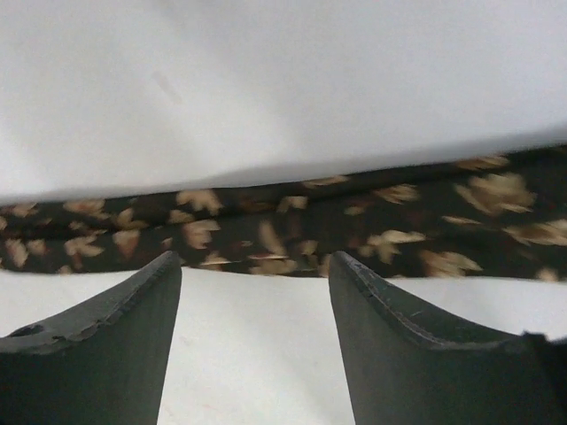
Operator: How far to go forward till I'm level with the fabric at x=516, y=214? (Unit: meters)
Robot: 0.040 m
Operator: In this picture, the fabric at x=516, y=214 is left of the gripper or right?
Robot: Right
